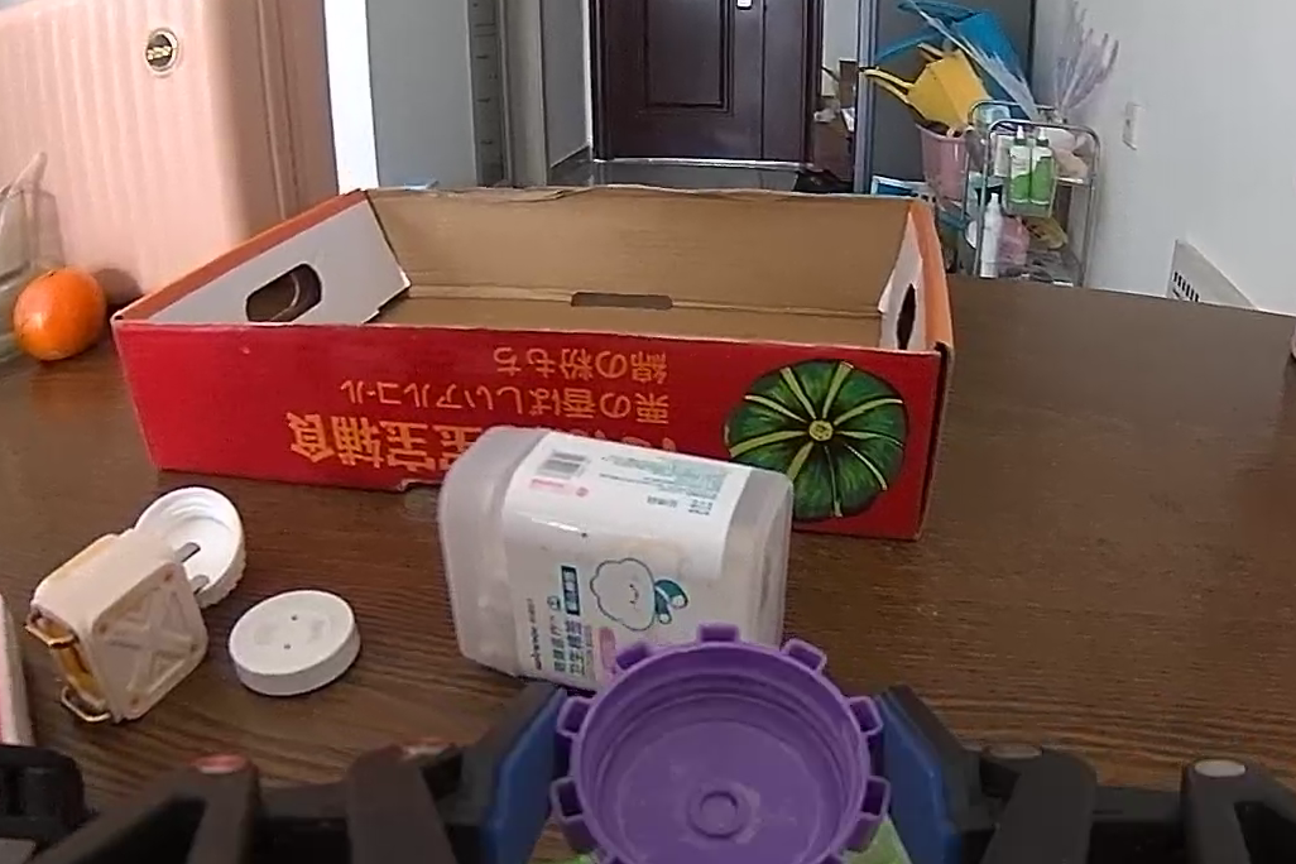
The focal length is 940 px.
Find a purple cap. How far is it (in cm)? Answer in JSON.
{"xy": [716, 793], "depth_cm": 13.5}
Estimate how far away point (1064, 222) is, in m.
1.852
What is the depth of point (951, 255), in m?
2.269
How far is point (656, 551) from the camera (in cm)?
21.5
